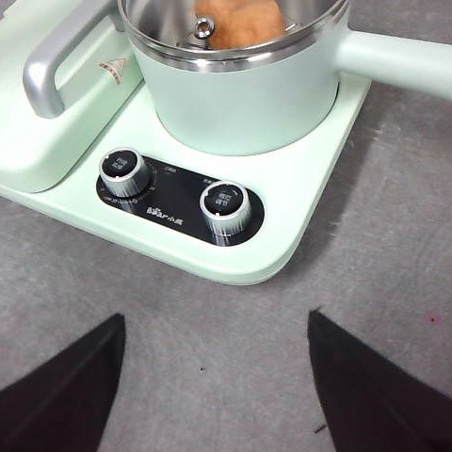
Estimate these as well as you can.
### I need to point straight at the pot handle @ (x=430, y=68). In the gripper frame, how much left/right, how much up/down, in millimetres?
132 mm to the right, 67 mm up

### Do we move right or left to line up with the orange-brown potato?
Right

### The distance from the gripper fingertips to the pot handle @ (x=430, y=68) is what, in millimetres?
228 mm

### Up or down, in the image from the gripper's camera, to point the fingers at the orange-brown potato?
Up

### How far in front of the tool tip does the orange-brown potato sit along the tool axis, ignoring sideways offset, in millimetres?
206 mm

